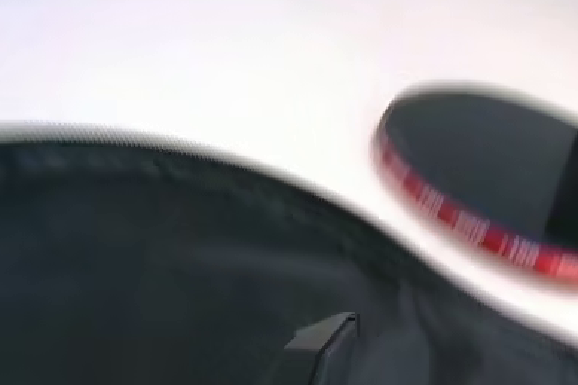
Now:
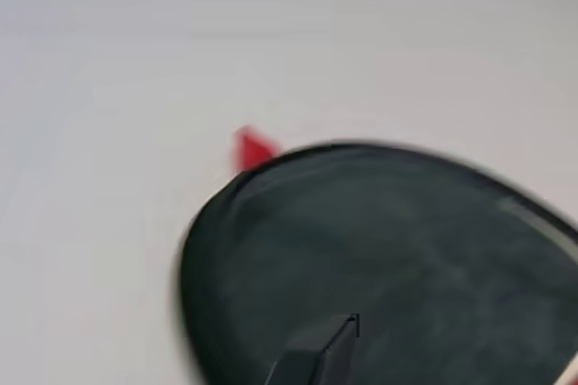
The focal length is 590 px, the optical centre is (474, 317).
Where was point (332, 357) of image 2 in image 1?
on the gripper
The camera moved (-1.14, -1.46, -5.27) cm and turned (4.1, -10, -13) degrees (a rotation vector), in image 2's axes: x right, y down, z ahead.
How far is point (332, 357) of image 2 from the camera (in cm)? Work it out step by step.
Match in image 1: it moves with the camera, so can't triangulate
Estimated depth ≈ 10.5 cm
